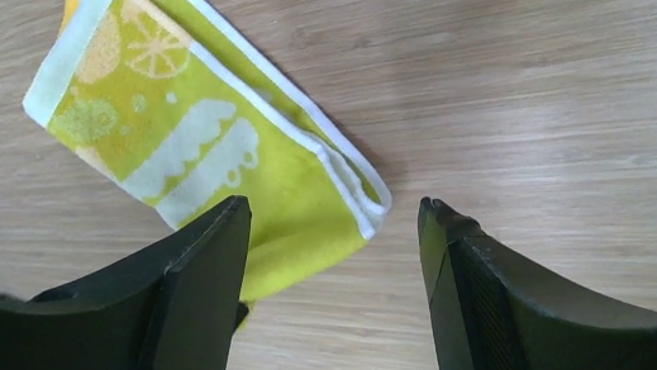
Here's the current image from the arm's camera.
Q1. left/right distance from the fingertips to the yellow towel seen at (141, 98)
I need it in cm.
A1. left 12.2

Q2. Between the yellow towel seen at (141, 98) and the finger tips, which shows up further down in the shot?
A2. the finger tips

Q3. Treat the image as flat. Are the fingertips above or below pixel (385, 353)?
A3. above

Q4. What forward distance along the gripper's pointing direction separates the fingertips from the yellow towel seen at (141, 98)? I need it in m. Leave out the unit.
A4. 0.136

